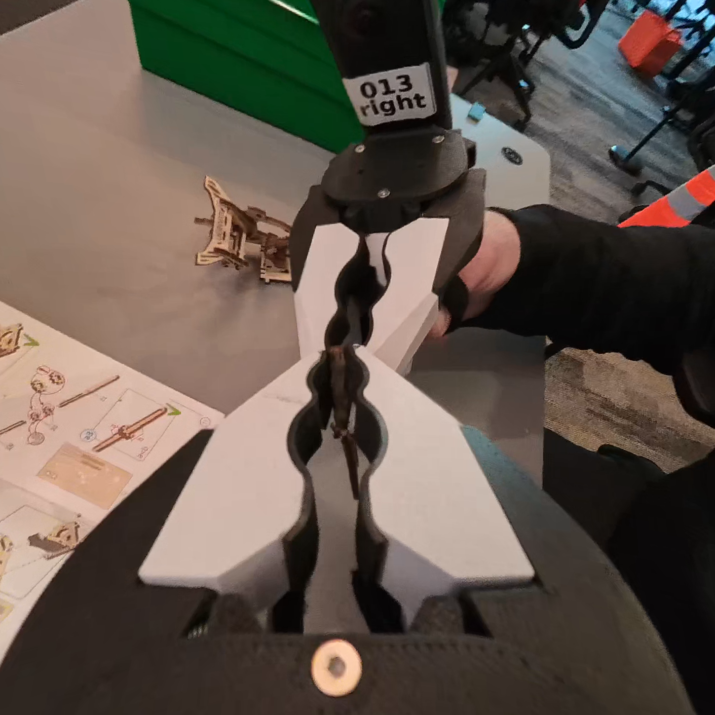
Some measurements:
In camera coordinates, point (47,261) has a depth of 0.267m.
Measured point to point, point (102,251) and point (497,588) are 0.325m apart.
Point (604,23) has a depth from the camera of 4.197m.
